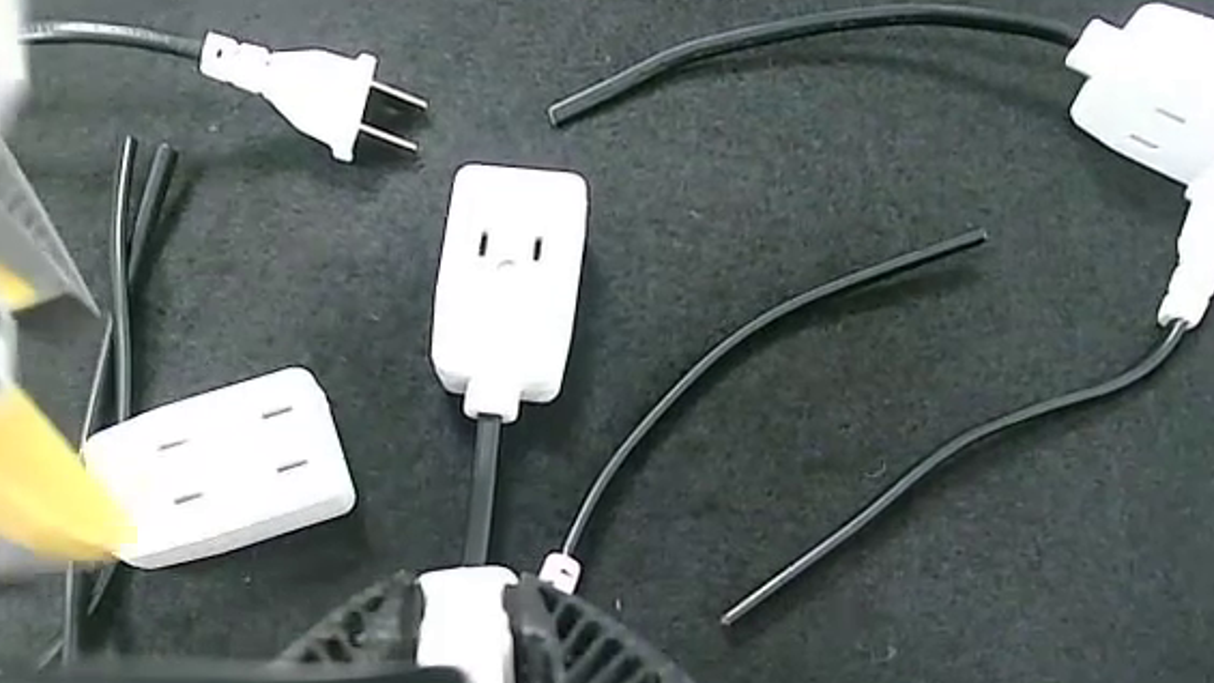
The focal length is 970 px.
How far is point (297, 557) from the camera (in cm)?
20.8
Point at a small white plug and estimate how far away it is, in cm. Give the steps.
Location: (228, 469)
Edges: (195, 396), (242, 545)
Apparent span = √((242 − 195)² + (545 − 396)²) = 156 px
Real span ≈ 3.2 cm
Distance from the camera = focal length × real span ÷ apparent span = 970 × 3.2 ÷ 156 = 19.9 cm
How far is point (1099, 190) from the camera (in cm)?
23.0
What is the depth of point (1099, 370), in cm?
21.6
